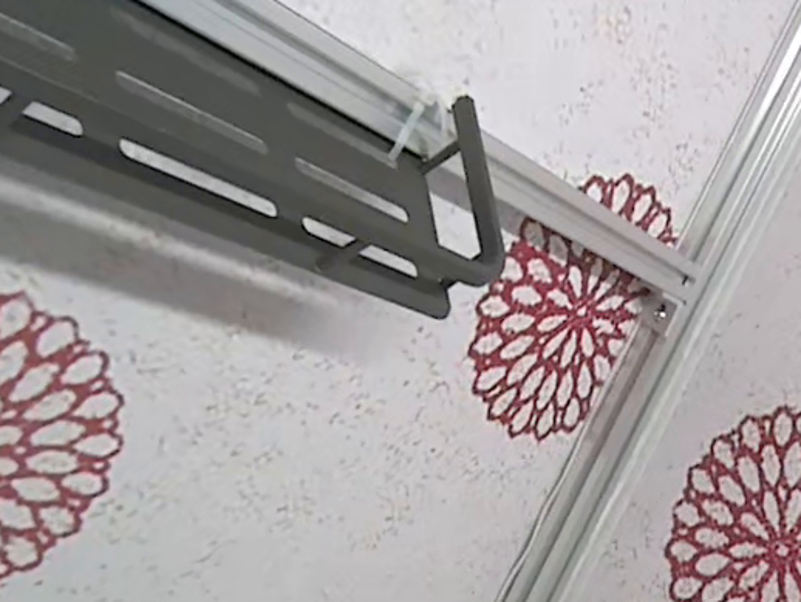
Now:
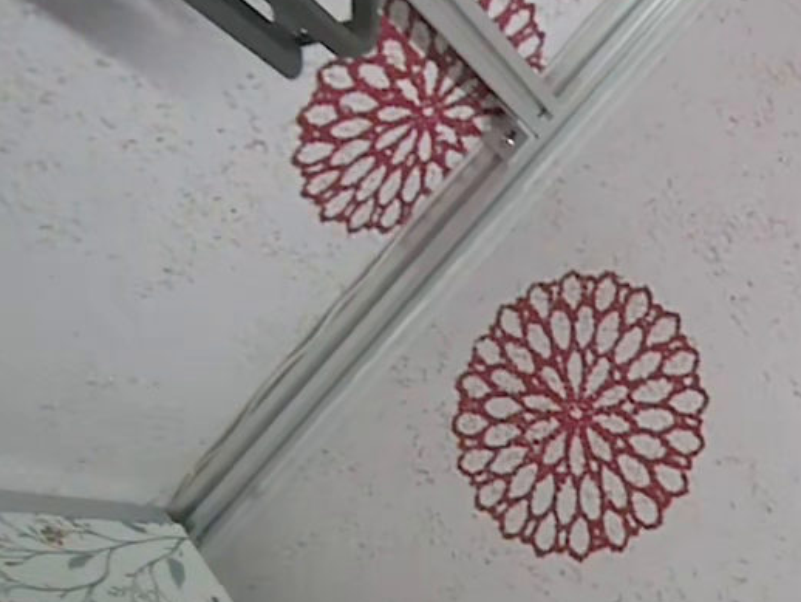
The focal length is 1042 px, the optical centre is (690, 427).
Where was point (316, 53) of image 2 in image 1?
[460, 291]
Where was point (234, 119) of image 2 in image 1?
[415, 370]
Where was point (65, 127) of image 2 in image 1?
[282, 419]
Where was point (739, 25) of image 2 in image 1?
out of view
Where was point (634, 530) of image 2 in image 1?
out of view
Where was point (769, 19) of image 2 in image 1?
out of view
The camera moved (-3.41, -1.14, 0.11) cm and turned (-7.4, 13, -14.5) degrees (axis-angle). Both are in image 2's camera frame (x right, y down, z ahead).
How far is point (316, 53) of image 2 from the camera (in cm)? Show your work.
Match in image 1: (460, 291)
Lens distortion: small, but non-square pixels can throw off triangulation
Estimated depth ≈ 65.6 cm
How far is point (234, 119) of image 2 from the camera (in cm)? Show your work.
Match in image 1: (415, 370)
Lens distortion: small, but non-square pixels can throw off triangulation
Estimated depth ≈ 64.4 cm
